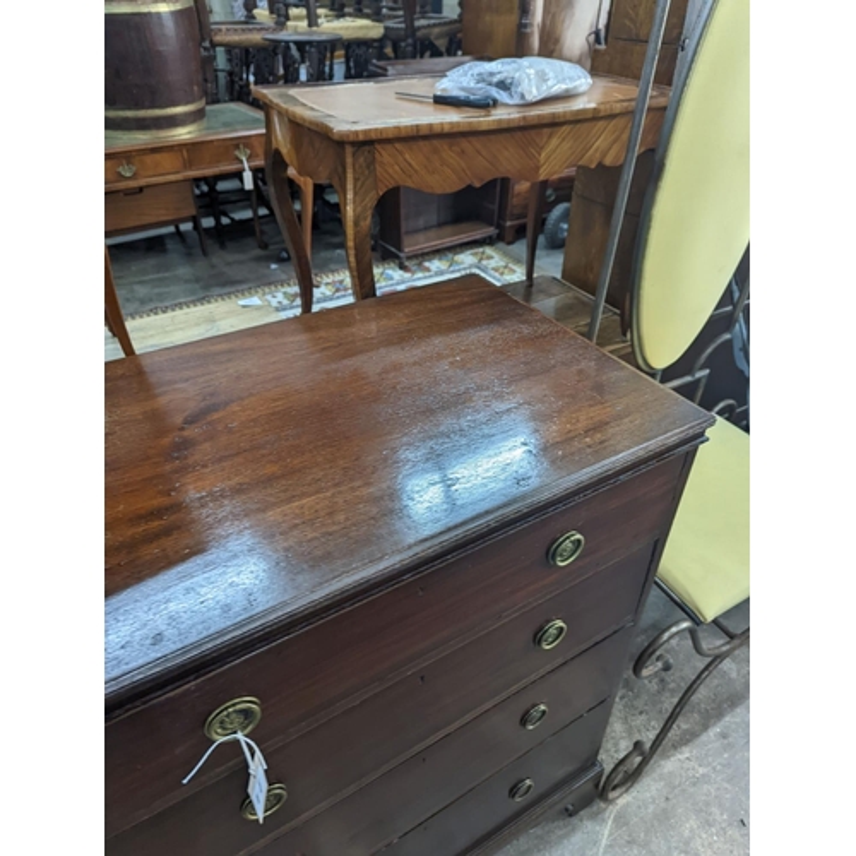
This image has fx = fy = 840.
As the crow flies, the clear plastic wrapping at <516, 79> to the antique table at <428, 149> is 25.9 centimetres.
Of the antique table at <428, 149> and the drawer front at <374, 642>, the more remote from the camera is the antique table.
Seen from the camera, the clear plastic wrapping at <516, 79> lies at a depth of 156.8 centimetres.
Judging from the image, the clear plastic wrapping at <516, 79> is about 29.8 centimetres long.
